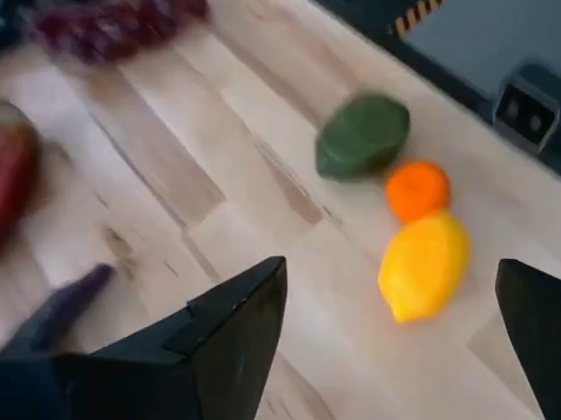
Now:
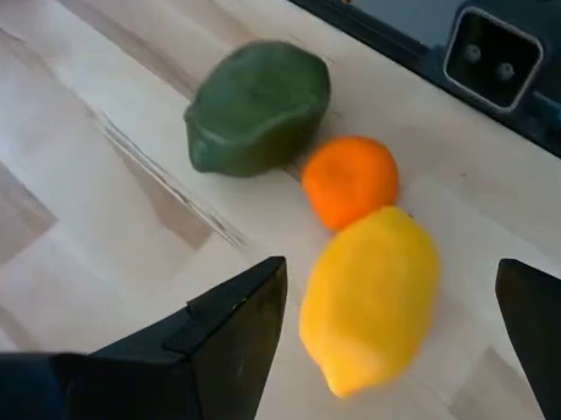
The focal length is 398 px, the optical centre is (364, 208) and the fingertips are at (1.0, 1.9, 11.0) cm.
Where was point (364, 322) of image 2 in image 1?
[418, 282]
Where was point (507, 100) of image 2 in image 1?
[537, 143]
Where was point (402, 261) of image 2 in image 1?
[446, 249]
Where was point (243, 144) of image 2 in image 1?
[352, 163]
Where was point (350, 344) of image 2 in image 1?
[408, 293]
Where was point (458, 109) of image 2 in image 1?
[502, 143]
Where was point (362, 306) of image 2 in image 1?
[417, 272]
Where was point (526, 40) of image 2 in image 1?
[548, 106]
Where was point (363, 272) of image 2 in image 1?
[422, 250]
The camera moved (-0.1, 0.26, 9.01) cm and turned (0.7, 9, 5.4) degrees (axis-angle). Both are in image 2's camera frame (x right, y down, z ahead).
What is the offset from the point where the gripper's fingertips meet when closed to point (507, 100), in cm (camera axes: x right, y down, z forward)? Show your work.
Same point in image 1: (537, 143)
Lens distortion: small
Without the rotation = (537, 143) rotated by (-0.7, -9, -5.4) degrees = (461, 139)
Parallax in x = 461 - 507 = -46 px
Pixels from centre = 461 - 364 = 97 px
Depth = (focal length · move right - pixels from centre · move ahead) / parallax = (398 · (-0.1) - 97 · 9.01) / (-46) = (-39.8 - 873.97) / (-46) = -913.77 / (-46) = 19.9 cm
Right of the camera = (x - centre x) · depth / focal length = (507 - 364) · 19.9 / 398 = 7.1 cm
Down from the camera = (y - centre y) · depth / focal length = (100 - 208) · 19.9 / 398 = -5.4 cm
Offset = (right, down, depth) - fingertips = (7.1, -5.4, 19.9) - (1.0, 1.9, 11.0) = (6.1, -7.3, 8.9) cm
Between the fingers? no
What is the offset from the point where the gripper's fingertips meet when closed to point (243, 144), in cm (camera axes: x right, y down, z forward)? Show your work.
Same point in image 1: (352, 163)
Lens distortion: small
Without the rotation = (352, 163) rotated by (-0.7, -9, -5.4) degrees = (285, 171)
Parallax in x = 285 - 243 = 42 px
Pixels from centre = 285 - 364 = -79 px
Depth = (focal length · move right - pixels from centre · move ahead) / parallax = (398 · (-0.1) - (-79) · 9.01) / 42 = (-39.8 - (-711.79)) / 42 = 671.99 / 42 = 16.0 cm
Right of the camera = (x - centre x) · depth / focal length = (243 - 364) · 16.0 / 398 = -4.9 cm
Down from the camera = (y - centre y) · depth / focal length = (144 - 208) · 16.0 / 398 = -2.6 cm
Offset = (right, down, depth) - fingertips = (-4.9, -2.6, 16.0) - (1.0, 1.9, 11.0) = (-5.9, -4.5, 5.0) cm
Between the fingers? no
